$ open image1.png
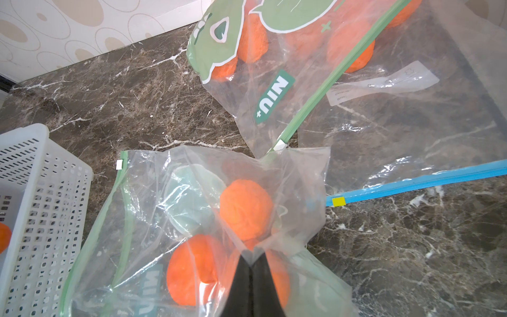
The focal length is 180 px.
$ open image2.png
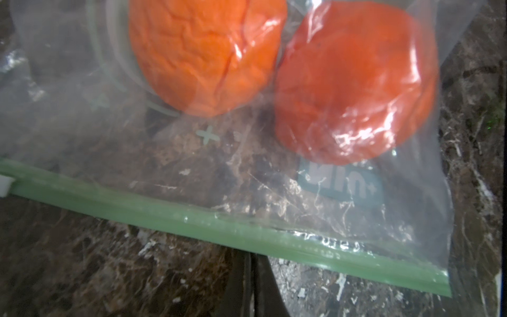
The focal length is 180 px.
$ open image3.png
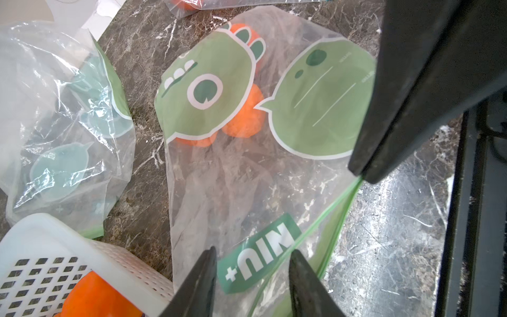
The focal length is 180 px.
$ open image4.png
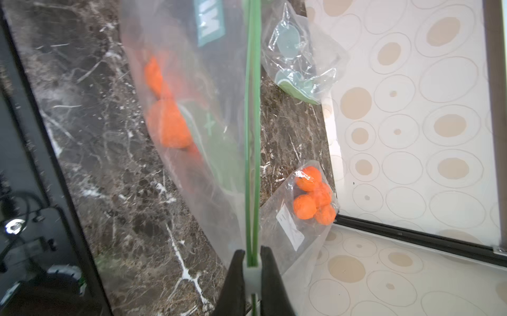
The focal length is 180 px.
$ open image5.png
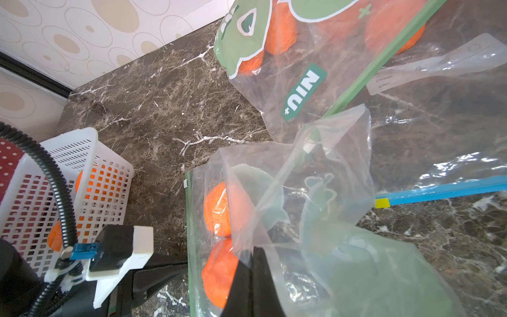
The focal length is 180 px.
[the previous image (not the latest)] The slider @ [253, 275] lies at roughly 7.5 cm from the camera.
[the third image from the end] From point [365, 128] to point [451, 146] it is 24.1 cm.
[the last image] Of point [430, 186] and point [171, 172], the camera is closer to point [430, 186].
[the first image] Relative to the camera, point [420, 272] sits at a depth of 19.9 cm.
